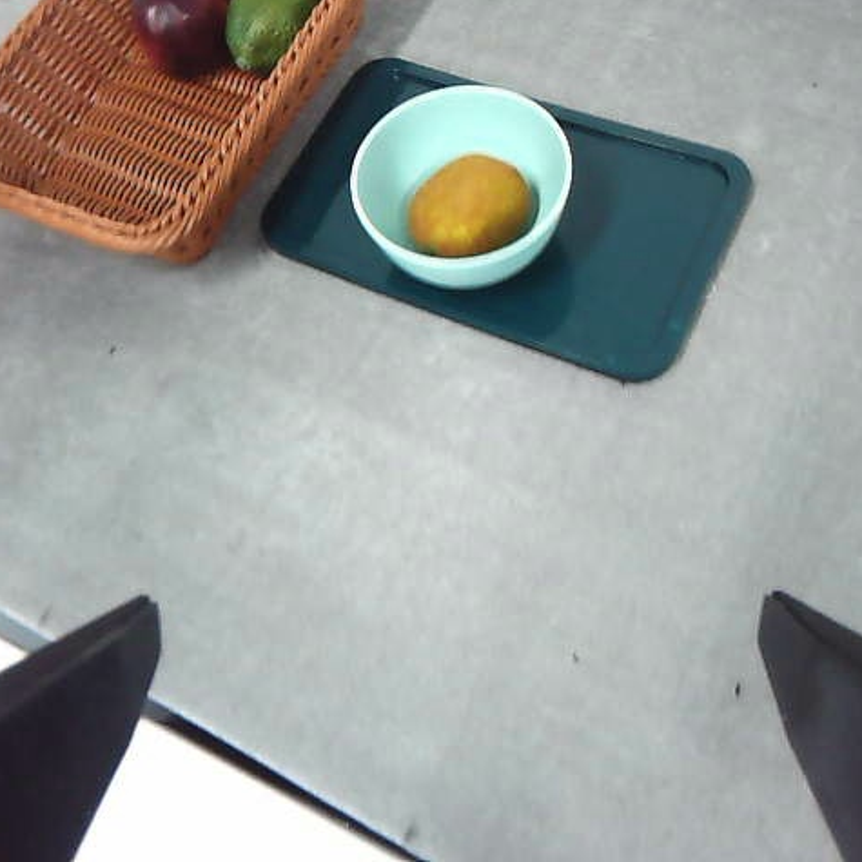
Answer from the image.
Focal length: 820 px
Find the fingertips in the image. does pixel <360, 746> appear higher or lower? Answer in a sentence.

In the image, pixel <360, 746> appears lower than the fingertips.

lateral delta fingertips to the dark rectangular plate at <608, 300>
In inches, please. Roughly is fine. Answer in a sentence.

That's 3 inches right.

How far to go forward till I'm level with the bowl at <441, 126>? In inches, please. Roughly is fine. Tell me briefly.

The bowl at <441, 126>: 16 inches.

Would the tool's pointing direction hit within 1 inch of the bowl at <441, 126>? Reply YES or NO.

NO.

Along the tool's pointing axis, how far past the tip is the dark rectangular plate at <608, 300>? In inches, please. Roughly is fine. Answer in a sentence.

The dark rectangular plate at <608, 300> is 14 inches ahead.

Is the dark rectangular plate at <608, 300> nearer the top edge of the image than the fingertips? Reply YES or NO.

YES.

